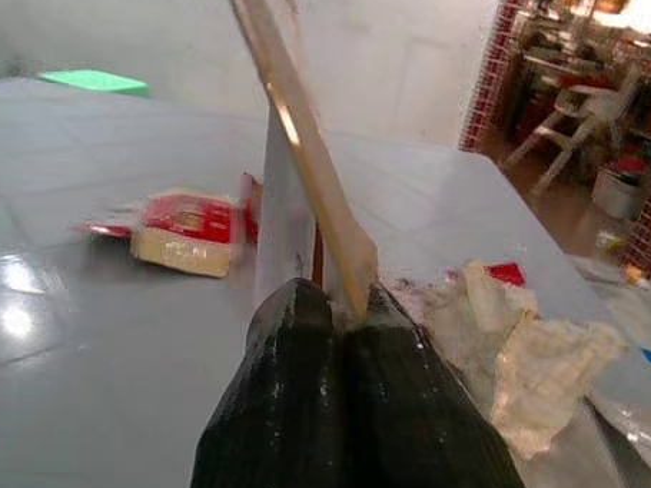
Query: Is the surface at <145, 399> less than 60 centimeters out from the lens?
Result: yes
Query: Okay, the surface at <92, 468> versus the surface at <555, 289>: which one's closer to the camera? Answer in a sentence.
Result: In this photo, of the surface at <92, 468> and the surface at <555, 289>, the one closer to the camera is the surface at <92, 468>.
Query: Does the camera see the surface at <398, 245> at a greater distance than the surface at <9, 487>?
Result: yes
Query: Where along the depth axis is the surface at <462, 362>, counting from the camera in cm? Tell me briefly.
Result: The camera depth at the surface at <462, 362> is 32.5 centimeters.
